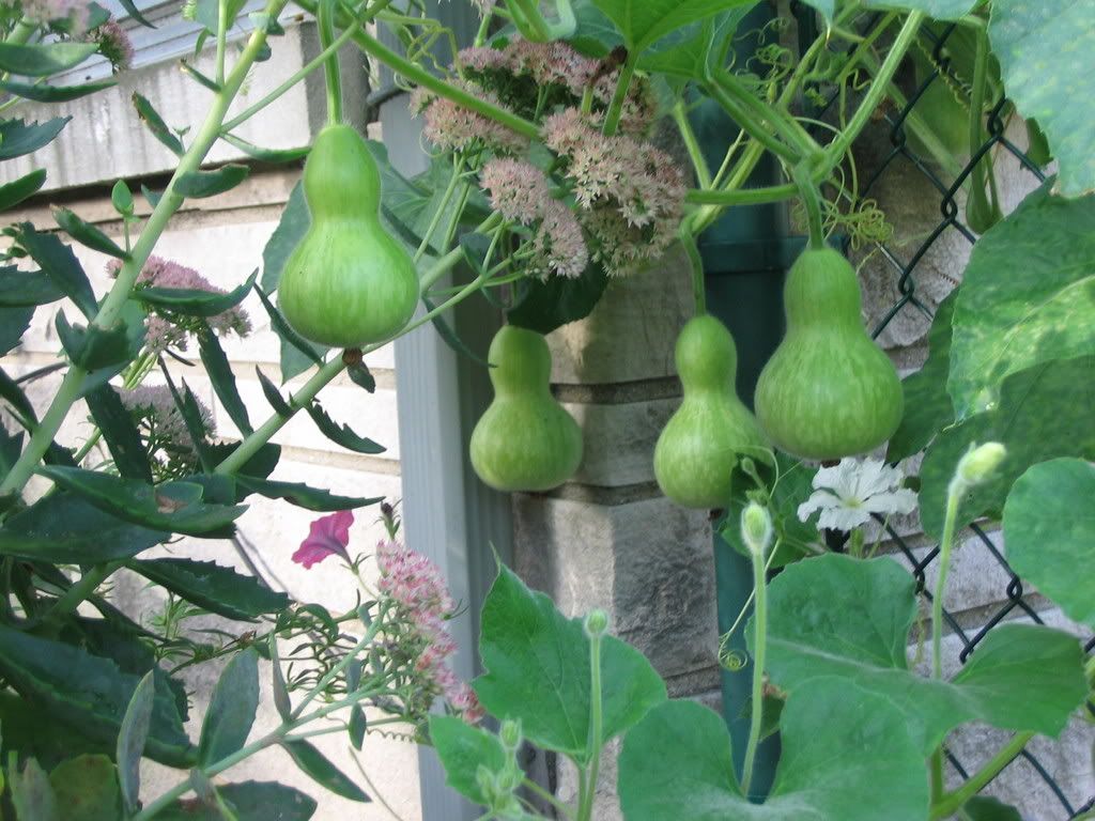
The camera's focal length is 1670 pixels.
Farther one, the pink flower cluster at (x=427, y=621) or the spot at (x=671, y=664)? Use a full sentence.
Between the pink flower cluster at (x=427, y=621) and the spot at (x=671, y=664), the more distant from the lens is the spot at (x=671, y=664).
Tell me if the spot at (x=966, y=706) is beyond 40 cm from the camera.
Yes.
Give the depth of the white flower at (x=857, y=494) relative to the camera. Use cm. Use a full sentence.
From where the picture was taken, the white flower at (x=857, y=494) is about 106.5 cm away.
How far is the white flower at (x=857, y=494) away from the large green leaf at (x=555, y=670)? Use cm. Use a full sentence.
Going straight from the white flower at (x=857, y=494) to the large green leaf at (x=555, y=670) covers 35.9 cm.
distance the serrated leaf at (x=148, y=501) and the bottle-shaped gourd at (x=346, y=252)
Use cm. Use a full sentence.
The Euclidean distance from the serrated leaf at (x=148, y=501) to the bottle-shaped gourd at (x=346, y=252) measures 16.8 cm.
Could you estimate how far the bottle-shaped gourd at (x=346, y=252) is from the camera? Use cm. Use a full sentence.
From the lens, the bottle-shaped gourd at (x=346, y=252) is about 87.4 cm away.
Range to the large green leaf at (x=555, y=670)? Use cm. Use a full sentence.
In camera coordinates, the large green leaf at (x=555, y=670) has a depth of 77.0 cm.
